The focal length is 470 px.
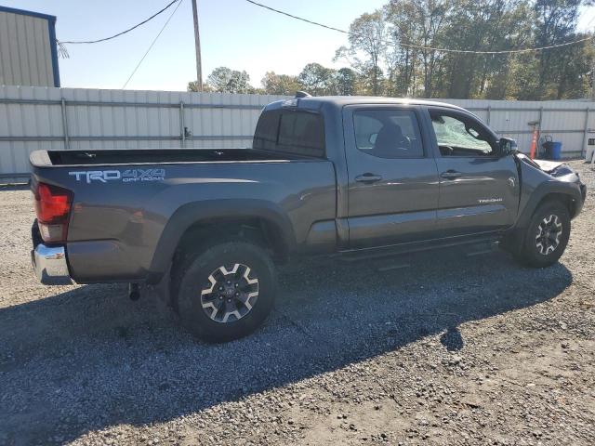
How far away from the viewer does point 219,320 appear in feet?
12.1

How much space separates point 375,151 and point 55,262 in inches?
111

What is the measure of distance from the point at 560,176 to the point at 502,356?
2995 mm

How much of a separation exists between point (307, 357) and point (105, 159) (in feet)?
9.30

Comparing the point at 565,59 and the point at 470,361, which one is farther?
the point at 565,59

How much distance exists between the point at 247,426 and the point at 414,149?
3.06 metres

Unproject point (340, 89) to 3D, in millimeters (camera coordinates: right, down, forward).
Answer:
(5860, -18083, 63625)

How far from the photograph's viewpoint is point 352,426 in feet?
9.05

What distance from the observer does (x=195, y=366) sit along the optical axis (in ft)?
11.1

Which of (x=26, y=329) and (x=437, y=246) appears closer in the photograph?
(x=26, y=329)

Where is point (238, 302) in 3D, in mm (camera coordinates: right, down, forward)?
(-475, 639, 3773)

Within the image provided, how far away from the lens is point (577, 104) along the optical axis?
68.7 feet

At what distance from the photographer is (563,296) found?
4746 mm

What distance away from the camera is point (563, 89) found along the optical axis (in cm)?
4947

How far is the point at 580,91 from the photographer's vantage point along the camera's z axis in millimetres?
49281

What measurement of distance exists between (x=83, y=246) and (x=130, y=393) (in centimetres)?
104

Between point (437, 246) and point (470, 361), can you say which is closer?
point (470, 361)

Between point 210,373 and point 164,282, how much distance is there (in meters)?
0.80

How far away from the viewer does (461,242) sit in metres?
4.99

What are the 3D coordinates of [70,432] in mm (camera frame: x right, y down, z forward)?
(-1288, 1188, 2660)

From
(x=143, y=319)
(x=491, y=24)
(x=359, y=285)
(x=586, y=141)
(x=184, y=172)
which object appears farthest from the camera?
(x=491, y=24)

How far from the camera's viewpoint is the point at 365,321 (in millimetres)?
4156

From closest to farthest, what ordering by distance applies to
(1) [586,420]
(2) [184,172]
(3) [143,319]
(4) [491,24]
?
(1) [586,420]
(2) [184,172]
(3) [143,319]
(4) [491,24]
